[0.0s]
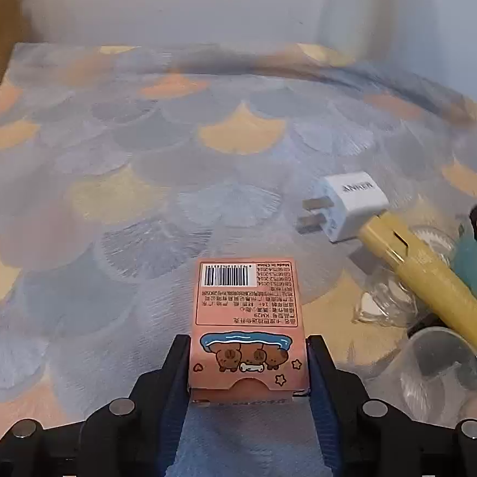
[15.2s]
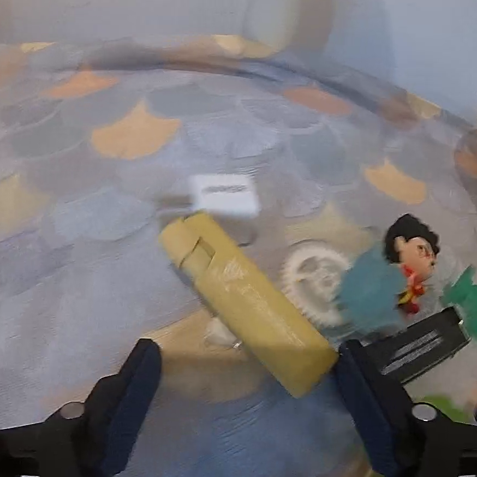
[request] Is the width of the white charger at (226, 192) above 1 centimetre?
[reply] Yep
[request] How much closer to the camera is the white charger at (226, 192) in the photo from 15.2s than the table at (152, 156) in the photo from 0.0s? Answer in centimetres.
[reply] 5.1 centimetres
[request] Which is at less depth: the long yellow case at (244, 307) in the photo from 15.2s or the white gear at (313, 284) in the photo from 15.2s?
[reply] The long yellow case
